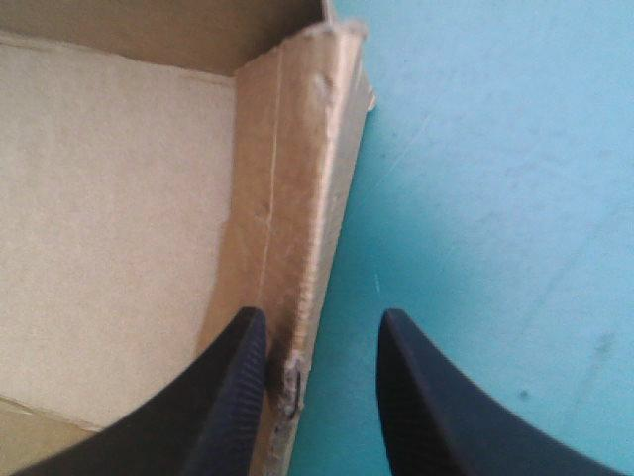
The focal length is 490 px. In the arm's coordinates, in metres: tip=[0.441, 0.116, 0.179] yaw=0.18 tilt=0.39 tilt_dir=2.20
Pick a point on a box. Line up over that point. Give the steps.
Box: at (179, 136)
Going straight down, the gripper lands at: (356, 285)
Error right in the picture ≈ -0.082 m
Error up in the picture ≈ 0.065 m
Picture right, in the arm's axes = (cos(yaw), sin(yaw)) = (cos(0.18), sin(0.18)) = (0.984, 0.179)
Picture up, in the arm's axes = (-sin(yaw), cos(yaw)) = (-0.179, 0.984)
Move = error right × picture right + error up × picture up = -0.082 × (0.984, 0.179) + 0.065 × (-0.179, 0.984) = (-0.092, 0.049) m
New position = tip + move = (0.441, 0.116) + (-0.092, 0.049) = (0.349, 0.165) m
Distance to move = √((-0.092)² + 0.049²) = 0.104 m
Already lined up (within 0.02 m)? 0.104 ≥ 0.02, so no
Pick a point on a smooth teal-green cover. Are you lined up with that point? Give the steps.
Smooth teal-green cover: at (489, 222)
Going straight down, the gripper lands at: (356, 285)
Error right in the picture ≈ 0.055 m
Error up in the picture ≈ 0.029 m
Picture right, in the arm's axes = (cos(yaw), sin(yaw)) = (cos(0.18), sin(0.18)) = (0.984, 0.179)
Picture up, in the arm's axes = (-sin(yaw), cos(yaw)) = (-0.179, 0.984)
Move = error right × picture right + error up × picture up = 0.055 × (0.984, 0.179) + 0.029 × (-0.179, 0.984) = (0.049, 0.038) m
New position = tip + move = (0.441, 0.116) + (0.049, 0.038) = (0.490, 0.154) m
Distance to move = √(0.049² + 0.038²) = 0.062 m
Lined up (within 0.02 m)? 0.062 ≥ 0.02, so no
